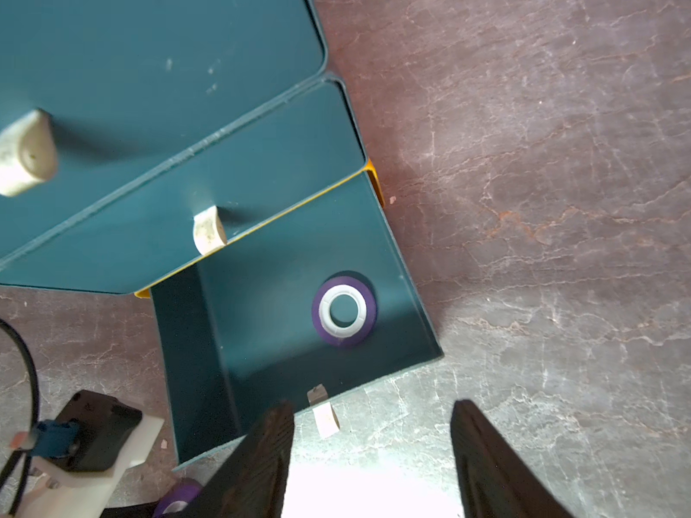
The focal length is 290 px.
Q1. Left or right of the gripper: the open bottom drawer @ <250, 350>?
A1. left

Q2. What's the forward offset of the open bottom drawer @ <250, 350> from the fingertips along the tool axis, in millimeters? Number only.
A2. 130

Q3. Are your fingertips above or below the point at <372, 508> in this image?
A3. above

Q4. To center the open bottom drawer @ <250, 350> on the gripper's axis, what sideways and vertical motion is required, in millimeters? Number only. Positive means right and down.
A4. (-105, 98)

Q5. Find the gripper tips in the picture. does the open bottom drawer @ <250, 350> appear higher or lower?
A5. higher

